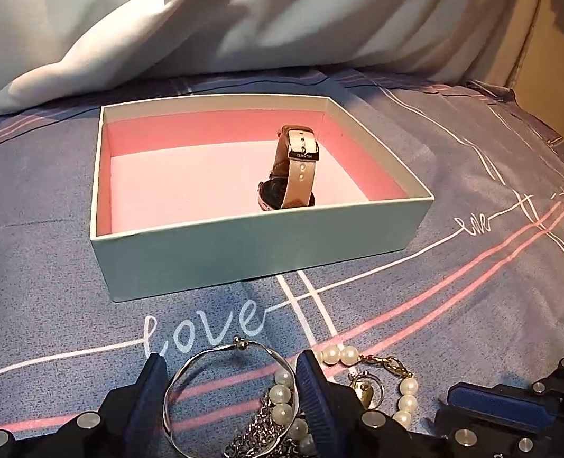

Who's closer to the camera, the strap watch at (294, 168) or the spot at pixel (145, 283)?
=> The spot at pixel (145, 283).
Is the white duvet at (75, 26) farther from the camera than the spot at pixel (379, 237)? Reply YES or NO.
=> YES.
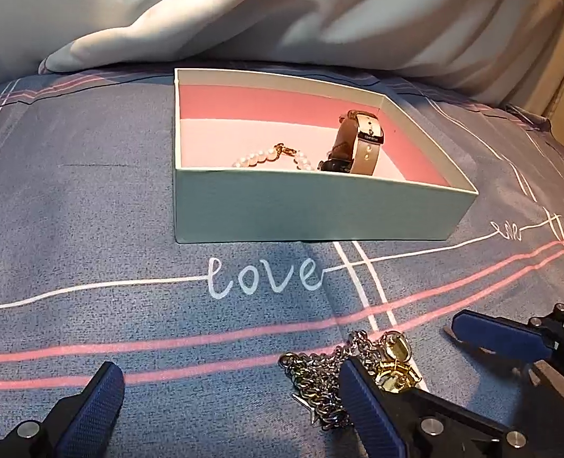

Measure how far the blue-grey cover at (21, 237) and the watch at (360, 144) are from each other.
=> 21.6 cm.
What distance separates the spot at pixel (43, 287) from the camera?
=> 12.4 cm.
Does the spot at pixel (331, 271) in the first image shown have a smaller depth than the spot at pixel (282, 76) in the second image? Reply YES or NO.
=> YES.
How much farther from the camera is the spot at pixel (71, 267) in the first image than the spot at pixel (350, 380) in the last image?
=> 5.4 cm.
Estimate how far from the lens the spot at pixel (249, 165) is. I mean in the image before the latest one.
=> 26.0 cm.
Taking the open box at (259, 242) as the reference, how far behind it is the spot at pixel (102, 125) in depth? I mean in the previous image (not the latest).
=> 2.9 cm.
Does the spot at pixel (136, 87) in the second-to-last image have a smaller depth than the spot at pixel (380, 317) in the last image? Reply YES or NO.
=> NO.
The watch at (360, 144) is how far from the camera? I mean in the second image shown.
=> 20.5 cm.
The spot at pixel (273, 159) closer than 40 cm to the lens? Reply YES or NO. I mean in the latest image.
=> YES.
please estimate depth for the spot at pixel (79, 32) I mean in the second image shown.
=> 30.8 cm.
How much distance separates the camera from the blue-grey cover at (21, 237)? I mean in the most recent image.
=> 14.3 cm.
